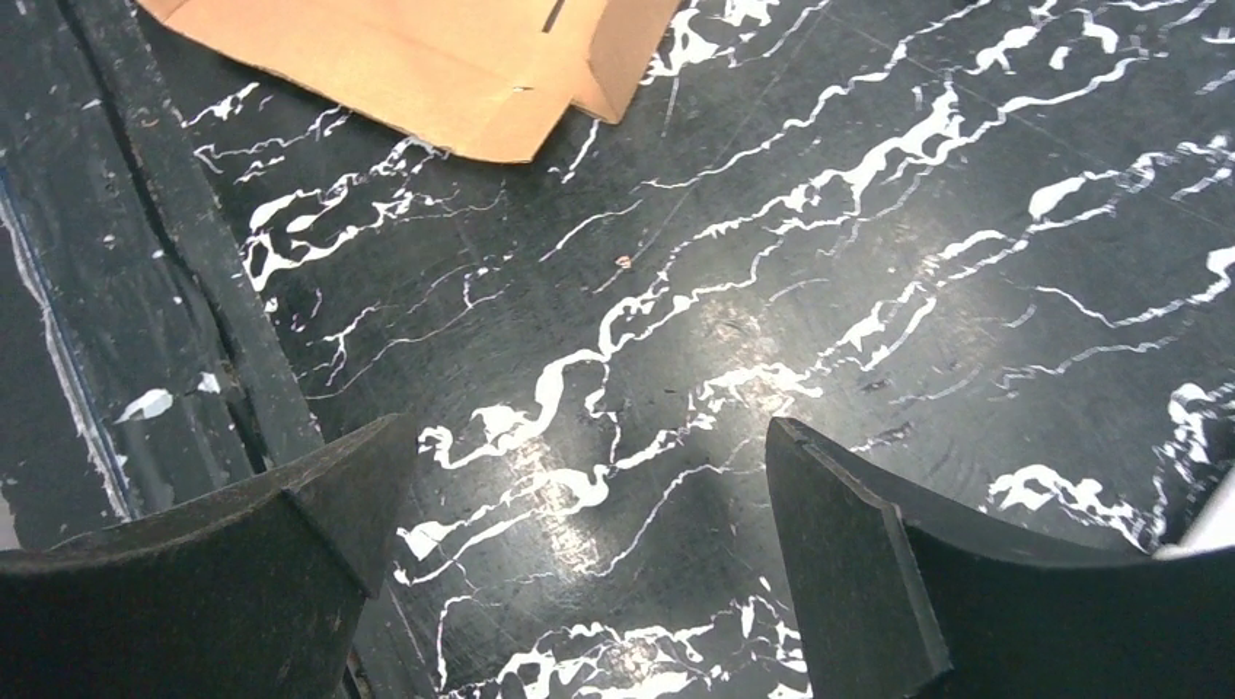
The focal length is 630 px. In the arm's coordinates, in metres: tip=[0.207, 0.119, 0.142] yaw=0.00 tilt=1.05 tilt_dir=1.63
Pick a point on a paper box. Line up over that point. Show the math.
Paper box: pixel (465, 72)
Spot straight below the gripper: (628, 445)
Gap right in the picture ~ -0.076 m
Gap up in the picture ~ 0.180 m
Picture right, in the arm's axes = (cos(yaw), sin(yaw)) = (cos(0.00), sin(0.00)) = (1.000, 0.000)
Picture up, in the arm's axes = (-sin(yaw), cos(yaw)) = (0.000, 1.000)
Move = gap right * picture right + gap up * picture up = -0.076 * (1.000, 0.000) + 0.180 * (0.000, 1.000) = (-0.076, 0.180) m
Target = tip + move = (0.207, 0.119) + (-0.076, 0.180) = (0.131, 0.299) m
Distance to move = sqrt((-0.076)**2 + 0.180**2) = 0.195 m
Lined up to begin with (within 0.02 m)? 0.195 >= 0.02, so no
